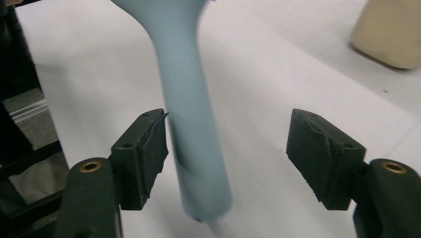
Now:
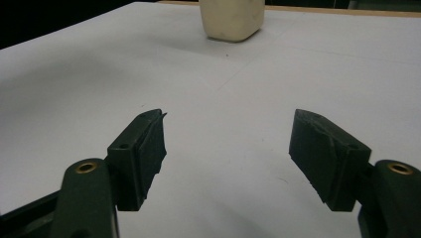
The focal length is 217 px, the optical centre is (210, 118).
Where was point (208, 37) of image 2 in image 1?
[350, 45]
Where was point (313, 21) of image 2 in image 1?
out of view
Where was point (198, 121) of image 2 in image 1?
hidden
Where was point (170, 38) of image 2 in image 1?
[294, 29]
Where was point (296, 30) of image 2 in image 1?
out of view
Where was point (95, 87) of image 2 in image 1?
[209, 90]
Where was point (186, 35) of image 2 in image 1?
[315, 30]
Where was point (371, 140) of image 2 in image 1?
out of view
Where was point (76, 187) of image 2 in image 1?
on the gripper
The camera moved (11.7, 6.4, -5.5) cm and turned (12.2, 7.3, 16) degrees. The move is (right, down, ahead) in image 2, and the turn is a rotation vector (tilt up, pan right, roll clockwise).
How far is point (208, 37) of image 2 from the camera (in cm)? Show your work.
Same point in image 1: (350, 45)
Lens distortion: small
Corrected for the turn = (350, 45) rotated by (-12.2, -7.3, -16) degrees = (291, 69)
Parallax in x = 291 - 208 = 83 px
Pixels from centre = 291 - 210 = 81 px
Depth = (focal length × move right - pixels from centre × move ahead) / parallax = (217 × 11.7 - 81 × (-5.5)) / 83 = (2538.9 - (-445.5)) / 83 = 2984.4 / 83 = 36.0 cm
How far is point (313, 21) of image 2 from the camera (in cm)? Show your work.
Same point in image 1: out of view, so can't triangulate
Depth ≈ 35.8 cm
